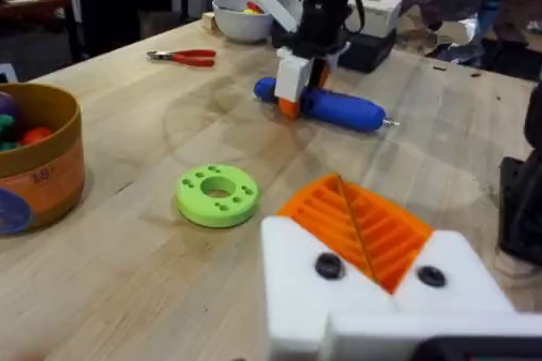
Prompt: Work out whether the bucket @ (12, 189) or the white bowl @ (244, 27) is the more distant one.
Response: the white bowl

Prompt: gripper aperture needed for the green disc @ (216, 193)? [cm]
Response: 8.6 centimetres

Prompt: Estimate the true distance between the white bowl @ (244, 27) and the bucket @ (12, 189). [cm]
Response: 62.0 centimetres

